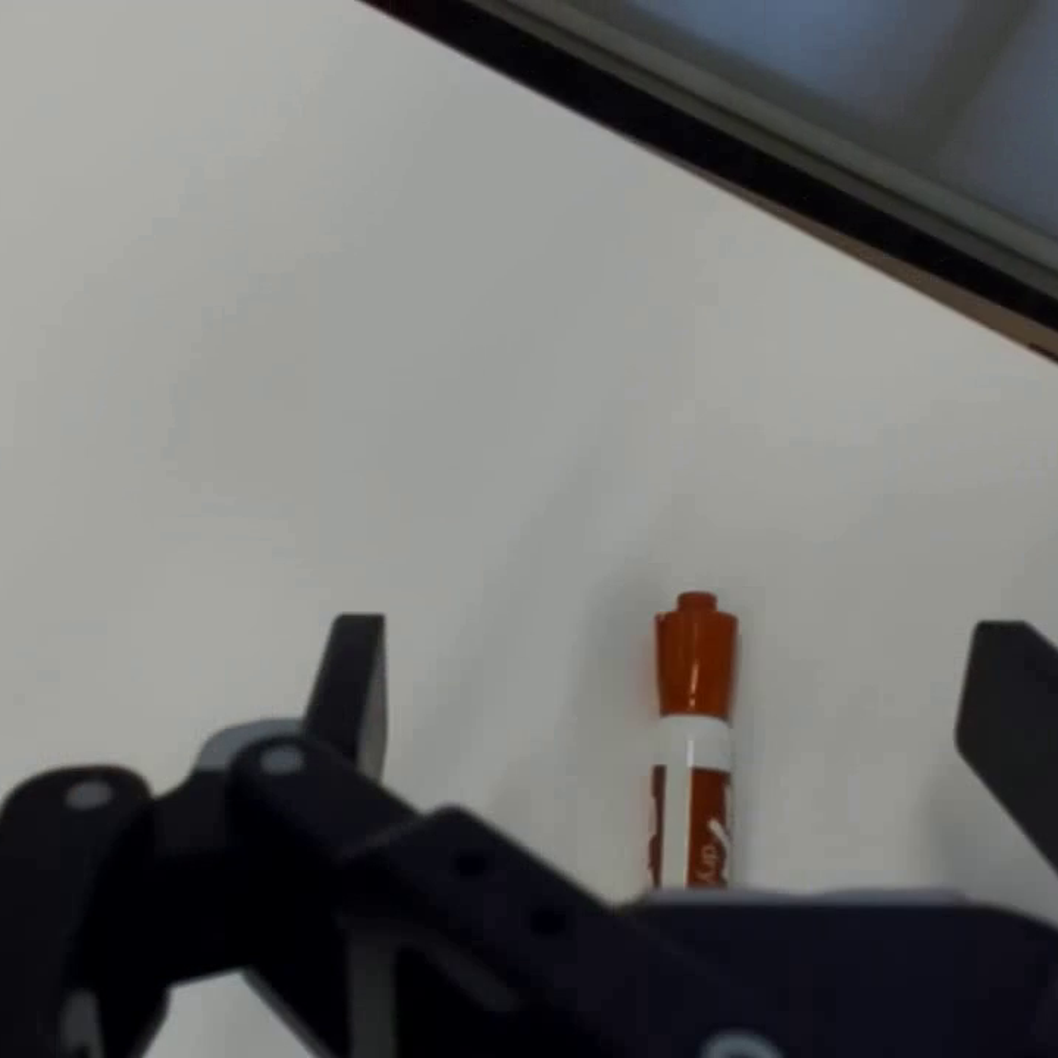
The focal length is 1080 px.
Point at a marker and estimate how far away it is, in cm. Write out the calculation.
Pixel: (691, 825)
Opposite edges: (657, 739), (730, 741)
Size in the image = √((730 - 657)² + (741 - 739)²) = 73 px
True size ≈ 1.7 cm
Distance from the camera = focal length · true size / size in the image = 1080 · 1.7 / 73 = 25.2 cm
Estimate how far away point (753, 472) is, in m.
0.269
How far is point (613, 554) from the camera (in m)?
0.261
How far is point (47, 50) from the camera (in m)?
0.294
